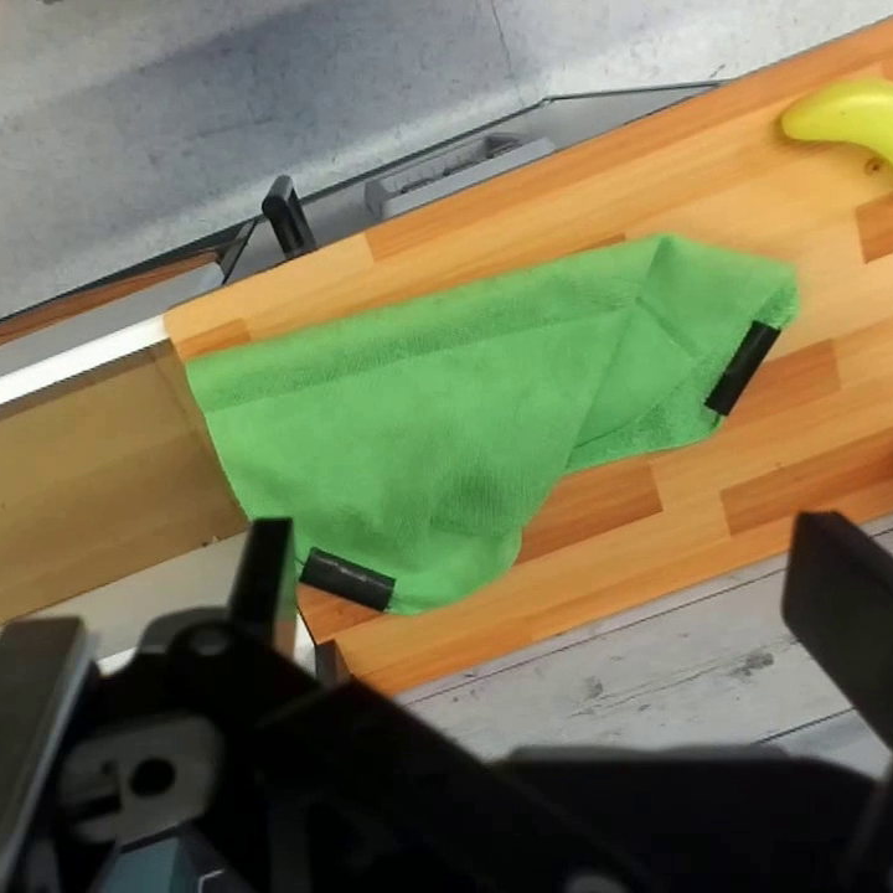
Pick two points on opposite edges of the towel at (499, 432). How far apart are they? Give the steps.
Physical span ≈ 24.3 cm
Endpoints: (240, 504), (728, 370)
Span in pixels = √((728 − 240)² + (504 − 370)²) = 506 px
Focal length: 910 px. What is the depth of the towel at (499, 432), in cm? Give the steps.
Depth = focal length × physical span / span in pixels = 910 × 24.3 / 506 = 43.7 cm
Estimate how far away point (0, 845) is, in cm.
8.1
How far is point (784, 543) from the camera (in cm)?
47.5
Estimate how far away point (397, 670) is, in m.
0.49
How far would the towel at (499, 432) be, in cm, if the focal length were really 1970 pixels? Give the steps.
Depth = focal length × physical span / span in pixels = 1970 × 24.3 / 506 = 94.6 cm
